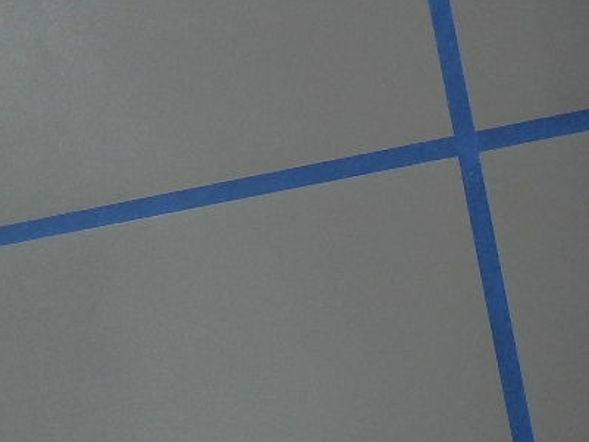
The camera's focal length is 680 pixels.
Prompt: So how far away from us is the spot at pixel (498, 226) in this picture in cm? Leave out the unit.
Response: 32.0

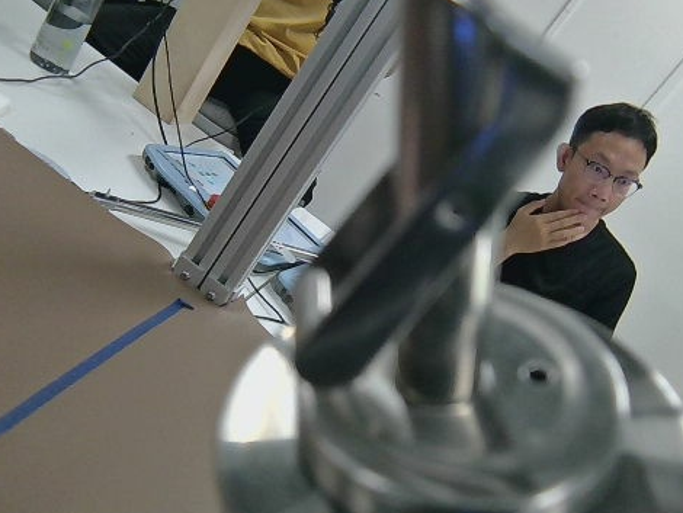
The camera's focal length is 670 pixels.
Prompt: So how far away from us is the spot at pixel (388, 241) in this picture in cm? Leave out the unit.
Response: 12.6

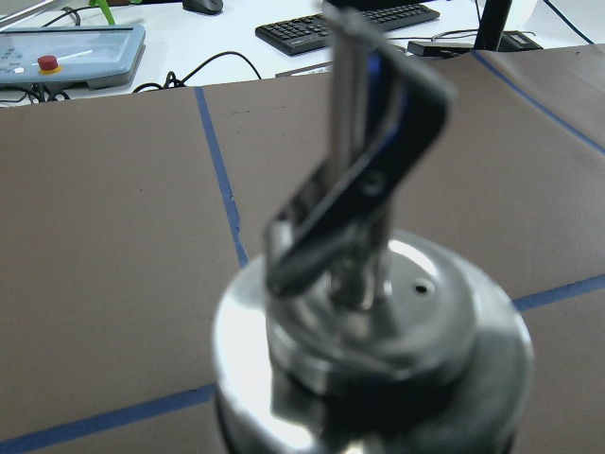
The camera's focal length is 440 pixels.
Prompt: So how far away from us is the spot at pixel (213, 274) in this picture in cm? Leave out the unit.
Response: 32.7

